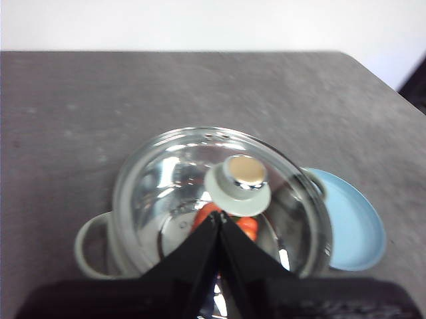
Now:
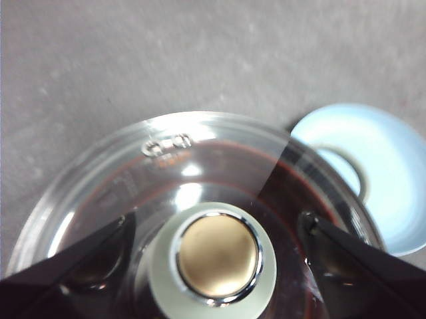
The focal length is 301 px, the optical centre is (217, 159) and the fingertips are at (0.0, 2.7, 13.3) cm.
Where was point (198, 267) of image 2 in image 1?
[239, 172]
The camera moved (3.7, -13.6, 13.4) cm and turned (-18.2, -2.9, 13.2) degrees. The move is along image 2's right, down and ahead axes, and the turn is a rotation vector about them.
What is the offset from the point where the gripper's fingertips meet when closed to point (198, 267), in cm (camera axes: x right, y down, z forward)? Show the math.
In image 1: (239, 172)
Lens distortion: small
Corrected for the turn = (239, 172) rotated by (18.2, 2.9, -13.2) degrees = (247, 67)
Parallax in y = 67 - 267 = -200 px
Pixels from centre = 67 - 159 = -92 px
Depth = (focal length * move down - pixels from centre * move ahead) / parallax = (301 * (-13.6) - (-92) * 13.4) / (-200) = (-4093.6 - (-1232.8)) / (-200) = -2860.8 / (-200) = 14.3 cm
Right of the camera = (x - centre x) * depth / focal length = (198 - 217) * 14.3 / 301 = -0.9 cm
Down from the camera = (y - centre y) * depth / focal length = (267 - 159) * 14.3 / 301 = 5.1 cm
From the fingertips = (right, down, depth) - fingertips = (-0.9, 5.1, 14.3) - (0.0, 2.7, 13.3) = (-0.9, 2.4, 1.0) cm
Between the fingers? no
